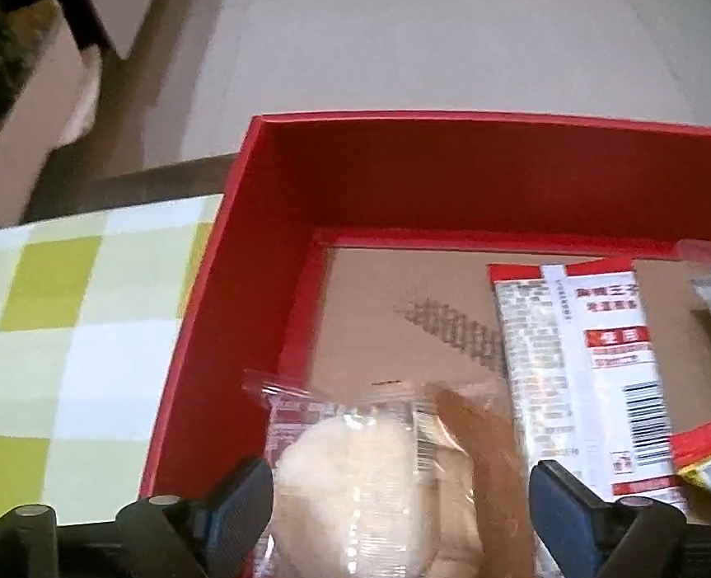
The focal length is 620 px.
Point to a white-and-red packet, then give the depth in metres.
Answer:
(579, 367), 0.209 metres

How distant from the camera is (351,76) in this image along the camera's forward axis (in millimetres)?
754

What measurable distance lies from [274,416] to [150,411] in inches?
3.38

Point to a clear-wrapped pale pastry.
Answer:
[372,514]

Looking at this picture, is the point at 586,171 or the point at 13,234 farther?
the point at 13,234

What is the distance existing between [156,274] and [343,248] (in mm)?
89

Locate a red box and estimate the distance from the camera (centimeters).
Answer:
[571,127], 20.2 centimeters

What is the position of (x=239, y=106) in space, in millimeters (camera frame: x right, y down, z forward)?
(-149, -231, 752)

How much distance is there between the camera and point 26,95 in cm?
50.7

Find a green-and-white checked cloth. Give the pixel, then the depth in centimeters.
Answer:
(35,334), 27.4 centimeters

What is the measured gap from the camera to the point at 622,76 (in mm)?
695

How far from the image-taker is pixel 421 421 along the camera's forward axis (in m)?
0.179

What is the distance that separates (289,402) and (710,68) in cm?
77.8

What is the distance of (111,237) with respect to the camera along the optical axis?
29.8cm

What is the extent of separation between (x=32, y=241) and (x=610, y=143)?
291mm

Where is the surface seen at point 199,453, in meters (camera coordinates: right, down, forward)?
(-0.047, 0.048, 0.177)

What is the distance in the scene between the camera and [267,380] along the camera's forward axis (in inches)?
8.44

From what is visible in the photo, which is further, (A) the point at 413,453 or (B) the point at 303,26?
(B) the point at 303,26

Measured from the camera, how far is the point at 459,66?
0.737 m

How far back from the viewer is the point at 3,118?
515mm

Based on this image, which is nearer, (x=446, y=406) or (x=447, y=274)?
(x=446, y=406)
